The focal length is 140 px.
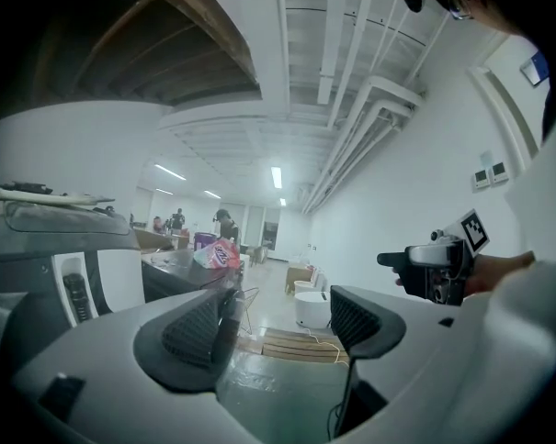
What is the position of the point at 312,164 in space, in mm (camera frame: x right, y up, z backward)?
(704, 1160, -2640)

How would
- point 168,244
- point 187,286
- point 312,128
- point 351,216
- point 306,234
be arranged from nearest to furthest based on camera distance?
point 187,286 → point 168,244 → point 312,128 → point 351,216 → point 306,234

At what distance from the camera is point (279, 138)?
1994 millimetres

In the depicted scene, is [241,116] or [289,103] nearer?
[289,103]

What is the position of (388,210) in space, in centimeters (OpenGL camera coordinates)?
(105.9, 11.1, -113.3)

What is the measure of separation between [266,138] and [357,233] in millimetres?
2002

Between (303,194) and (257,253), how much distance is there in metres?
2.720

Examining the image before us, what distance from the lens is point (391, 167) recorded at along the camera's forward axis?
3.576 feet

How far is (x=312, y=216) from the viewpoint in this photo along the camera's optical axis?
17.043ft

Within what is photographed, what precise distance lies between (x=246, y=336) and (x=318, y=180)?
280.4 centimetres

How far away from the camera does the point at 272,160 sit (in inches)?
97.39

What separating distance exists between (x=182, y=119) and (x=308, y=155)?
206.6 cm

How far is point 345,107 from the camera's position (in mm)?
1104

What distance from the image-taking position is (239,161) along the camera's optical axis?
116.52 inches

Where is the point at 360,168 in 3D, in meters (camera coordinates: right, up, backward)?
(1.238, 0.806, -1.830)

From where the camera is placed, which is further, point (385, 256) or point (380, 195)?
point (380, 195)

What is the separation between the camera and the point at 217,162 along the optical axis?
3092 millimetres

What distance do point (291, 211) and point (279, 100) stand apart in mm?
4279

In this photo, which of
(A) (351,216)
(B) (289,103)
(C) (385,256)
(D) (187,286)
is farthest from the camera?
(A) (351,216)

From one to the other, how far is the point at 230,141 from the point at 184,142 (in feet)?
3.357

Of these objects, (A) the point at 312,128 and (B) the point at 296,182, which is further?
(B) the point at 296,182

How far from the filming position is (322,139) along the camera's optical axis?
1872 mm

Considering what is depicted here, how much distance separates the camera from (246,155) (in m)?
2.637
